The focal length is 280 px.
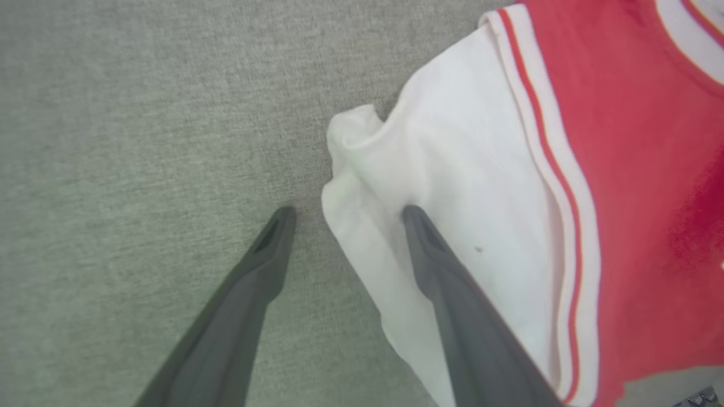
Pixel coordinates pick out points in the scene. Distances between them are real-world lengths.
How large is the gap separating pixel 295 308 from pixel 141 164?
75mm

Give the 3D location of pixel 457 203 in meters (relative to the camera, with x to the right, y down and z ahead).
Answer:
(0.038, 0.003, 0.106)

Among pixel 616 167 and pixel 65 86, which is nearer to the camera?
pixel 65 86

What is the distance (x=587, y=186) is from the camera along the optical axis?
0.11 m

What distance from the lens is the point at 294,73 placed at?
10.2 cm

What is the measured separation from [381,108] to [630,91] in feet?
0.36

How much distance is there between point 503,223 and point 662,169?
85 millimetres

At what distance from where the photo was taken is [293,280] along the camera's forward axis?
0.10m

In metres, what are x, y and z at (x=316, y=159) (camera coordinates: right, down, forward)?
(-0.016, -0.013, 0.103)

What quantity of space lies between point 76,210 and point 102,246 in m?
0.02

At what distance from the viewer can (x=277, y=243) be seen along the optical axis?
83 millimetres

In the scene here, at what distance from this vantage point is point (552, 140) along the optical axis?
11.2cm

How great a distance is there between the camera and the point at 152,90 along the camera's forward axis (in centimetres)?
9.6

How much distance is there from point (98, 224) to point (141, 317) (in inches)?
1.44

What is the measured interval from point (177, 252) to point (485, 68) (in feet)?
0.45

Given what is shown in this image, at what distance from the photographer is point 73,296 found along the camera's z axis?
0.09 m

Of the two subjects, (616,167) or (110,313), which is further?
(616,167)

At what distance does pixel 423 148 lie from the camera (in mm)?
104

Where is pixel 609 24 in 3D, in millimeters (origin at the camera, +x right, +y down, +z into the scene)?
(109, -74, 113)

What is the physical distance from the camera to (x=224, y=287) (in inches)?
2.71
